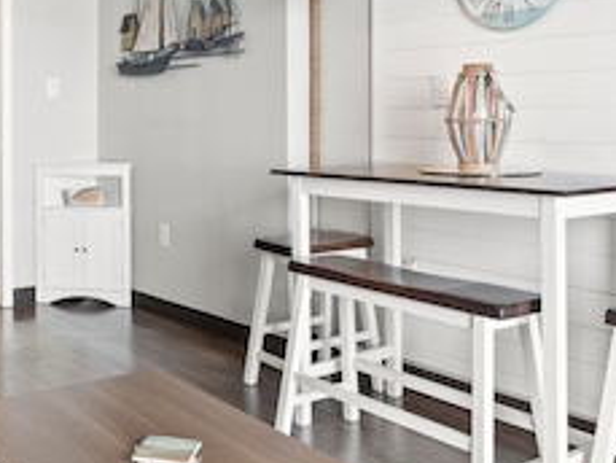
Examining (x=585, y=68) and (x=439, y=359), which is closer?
(x=585, y=68)

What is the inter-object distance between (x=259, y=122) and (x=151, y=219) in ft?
3.46

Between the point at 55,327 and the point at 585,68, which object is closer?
the point at 585,68

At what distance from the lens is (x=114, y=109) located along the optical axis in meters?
4.71

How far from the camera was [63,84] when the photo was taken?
15.4 feet

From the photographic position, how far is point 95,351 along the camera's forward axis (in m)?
3.80

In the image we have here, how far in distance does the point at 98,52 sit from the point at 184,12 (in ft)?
3.05

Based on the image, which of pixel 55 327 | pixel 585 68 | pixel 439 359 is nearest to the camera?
pixel 585 68

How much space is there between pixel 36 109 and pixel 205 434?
11.0 feet

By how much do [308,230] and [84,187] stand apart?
223cm

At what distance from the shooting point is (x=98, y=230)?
4.57 m

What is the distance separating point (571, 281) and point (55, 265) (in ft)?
9.33

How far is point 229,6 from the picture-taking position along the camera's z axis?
151 inches

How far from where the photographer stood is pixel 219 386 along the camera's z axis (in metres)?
3.39

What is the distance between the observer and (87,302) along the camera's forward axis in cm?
469

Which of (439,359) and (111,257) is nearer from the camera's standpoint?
(439,359)

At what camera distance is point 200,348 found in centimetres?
390

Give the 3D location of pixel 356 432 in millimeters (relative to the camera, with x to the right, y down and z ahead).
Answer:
(139, 669, 3017)

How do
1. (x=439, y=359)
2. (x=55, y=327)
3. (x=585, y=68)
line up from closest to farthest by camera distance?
(x=585, y=68) → (x=439, y=359) → (x=55, y=327)

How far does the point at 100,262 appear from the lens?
4598 millimetres

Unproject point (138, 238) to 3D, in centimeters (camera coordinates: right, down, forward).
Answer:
(-97, 4, 461)

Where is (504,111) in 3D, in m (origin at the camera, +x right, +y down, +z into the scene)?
(0.60, -0.39, 2.68)

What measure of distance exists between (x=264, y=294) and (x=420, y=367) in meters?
0.65
